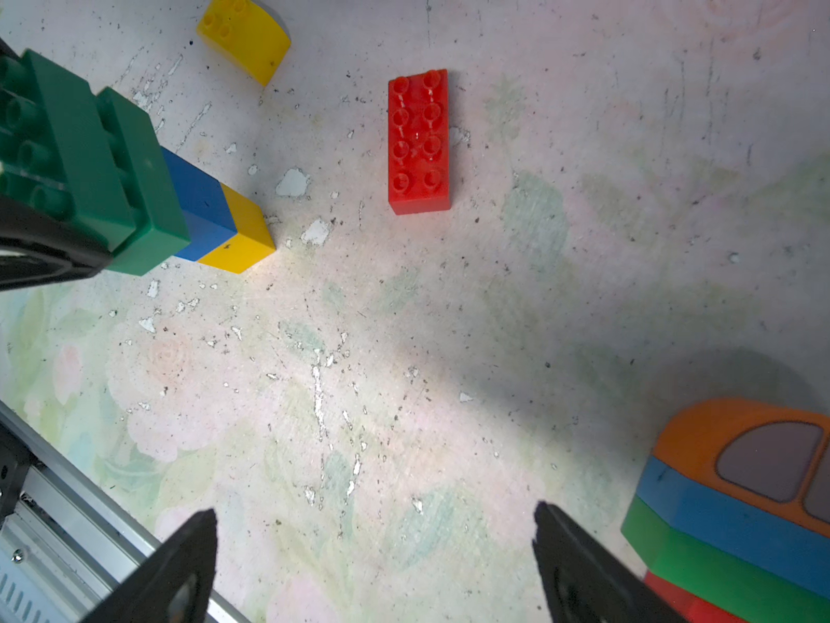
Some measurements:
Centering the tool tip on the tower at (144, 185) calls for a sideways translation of 8.7 centimetres to the left.
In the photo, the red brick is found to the right of the gripper.
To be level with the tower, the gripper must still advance 8.0 centimetres.
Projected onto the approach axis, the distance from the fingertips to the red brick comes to 14.1 centimetres.
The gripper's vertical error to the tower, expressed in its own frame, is 7.1 centimetres up.
